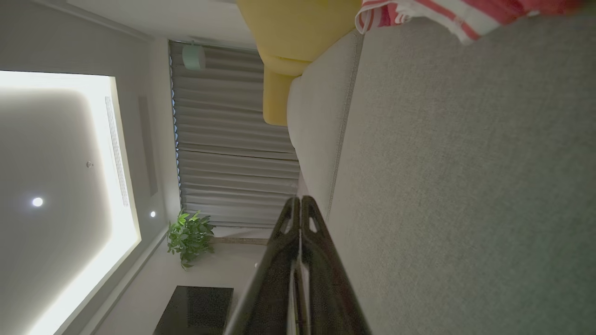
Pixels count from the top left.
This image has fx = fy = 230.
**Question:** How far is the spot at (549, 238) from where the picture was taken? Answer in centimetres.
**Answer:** 9.7

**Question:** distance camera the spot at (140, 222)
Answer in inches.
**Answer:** 133.5

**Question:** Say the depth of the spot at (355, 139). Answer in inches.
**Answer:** 12.9

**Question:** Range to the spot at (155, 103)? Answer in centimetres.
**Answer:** 336.4

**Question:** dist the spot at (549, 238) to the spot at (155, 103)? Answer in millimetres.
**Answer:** 4154

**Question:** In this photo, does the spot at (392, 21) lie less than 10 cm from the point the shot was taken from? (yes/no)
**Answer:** no

